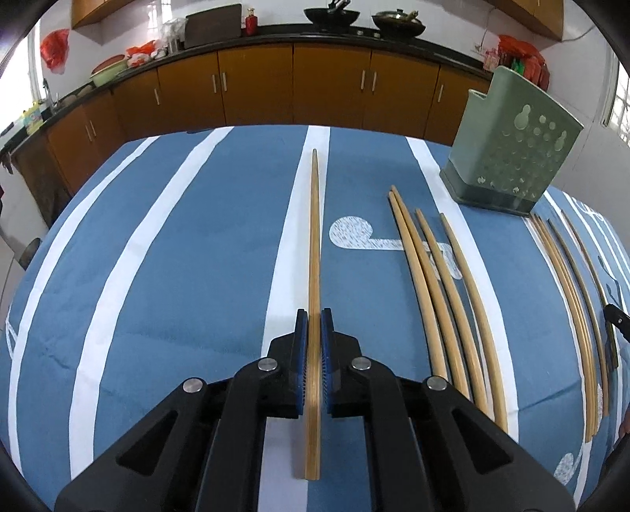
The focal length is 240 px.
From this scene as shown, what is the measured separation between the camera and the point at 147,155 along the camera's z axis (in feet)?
0.83

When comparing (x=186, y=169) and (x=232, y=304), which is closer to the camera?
(x=232, y=304)

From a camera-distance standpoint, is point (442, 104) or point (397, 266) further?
point (442, 104)

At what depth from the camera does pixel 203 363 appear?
0.11 meters

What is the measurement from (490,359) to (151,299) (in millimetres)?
219

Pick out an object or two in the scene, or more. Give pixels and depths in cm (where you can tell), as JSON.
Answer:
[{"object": "wooden chopstick", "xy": [314, 236], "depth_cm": 16.4}, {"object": "blue striped tablecloth", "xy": [177, 256], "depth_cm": 15.4}, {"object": "green perforated utensil holder", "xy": [512, 146]}]

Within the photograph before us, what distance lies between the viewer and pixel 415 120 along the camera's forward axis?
1126 mm

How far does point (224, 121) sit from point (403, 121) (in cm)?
99.3

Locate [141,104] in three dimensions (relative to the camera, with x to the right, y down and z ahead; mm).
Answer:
(-1016, -892, 945)

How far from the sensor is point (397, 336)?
12.6 centimetres

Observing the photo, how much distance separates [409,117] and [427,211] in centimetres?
125.1

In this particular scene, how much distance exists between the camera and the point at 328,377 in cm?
7.1

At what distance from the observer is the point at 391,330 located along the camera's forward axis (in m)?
0.13

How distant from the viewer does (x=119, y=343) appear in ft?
0.36

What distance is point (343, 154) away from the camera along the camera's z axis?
9.61 inches

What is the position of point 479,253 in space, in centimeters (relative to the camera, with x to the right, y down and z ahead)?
(13.6, -0.2, 16.8)

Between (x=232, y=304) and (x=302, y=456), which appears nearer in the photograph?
(x=302, y=456)

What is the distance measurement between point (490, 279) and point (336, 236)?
0.12 m
